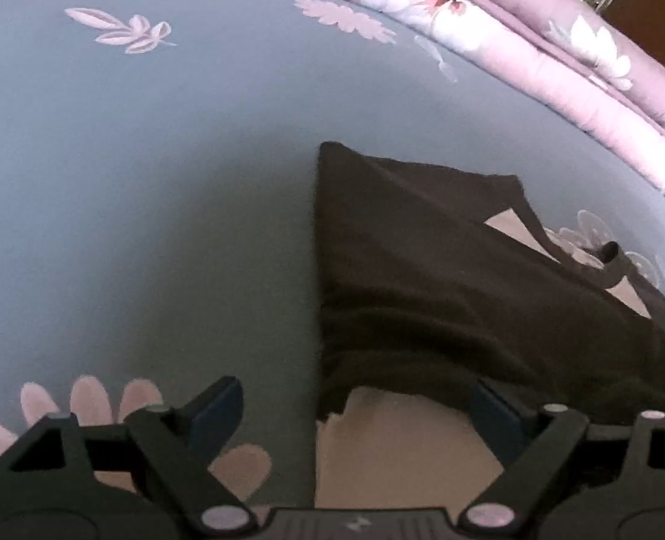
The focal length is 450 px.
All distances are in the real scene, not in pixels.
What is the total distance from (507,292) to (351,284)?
0.11 m

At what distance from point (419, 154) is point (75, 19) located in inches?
13.61

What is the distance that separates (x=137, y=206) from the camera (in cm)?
22.9

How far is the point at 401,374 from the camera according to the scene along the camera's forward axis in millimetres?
202

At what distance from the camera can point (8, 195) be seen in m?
0.20

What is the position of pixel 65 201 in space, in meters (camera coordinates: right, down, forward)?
(-0.145, -0.037, 0.211)

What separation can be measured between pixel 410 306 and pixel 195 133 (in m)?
0.18

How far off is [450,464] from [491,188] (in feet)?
0.79

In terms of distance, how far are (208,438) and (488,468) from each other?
0.507 feet

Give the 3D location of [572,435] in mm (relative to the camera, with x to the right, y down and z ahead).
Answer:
(50, 35, 80)

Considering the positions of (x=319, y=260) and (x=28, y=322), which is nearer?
(x=28, y=322)

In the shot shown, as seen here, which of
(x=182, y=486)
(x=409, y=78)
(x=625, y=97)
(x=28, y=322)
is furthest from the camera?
(x=625, y=97)

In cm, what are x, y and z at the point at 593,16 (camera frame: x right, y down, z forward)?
(42.4, -42.5, 56.8)

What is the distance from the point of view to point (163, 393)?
175mm

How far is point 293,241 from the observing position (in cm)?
25.1

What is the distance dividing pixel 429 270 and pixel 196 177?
0.15 meters

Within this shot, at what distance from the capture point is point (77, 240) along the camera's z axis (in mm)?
202

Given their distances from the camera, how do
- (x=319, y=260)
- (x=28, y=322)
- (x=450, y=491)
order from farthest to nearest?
(x=319, y=260), (x=450, y=491), (x=28, y=322)

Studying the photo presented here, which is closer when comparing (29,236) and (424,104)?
(29,236)

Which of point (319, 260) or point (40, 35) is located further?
point (40, 35)

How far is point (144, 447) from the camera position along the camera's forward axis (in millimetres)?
80

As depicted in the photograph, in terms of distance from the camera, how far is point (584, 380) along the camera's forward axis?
0.819 ft

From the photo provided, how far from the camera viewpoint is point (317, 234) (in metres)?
0.26
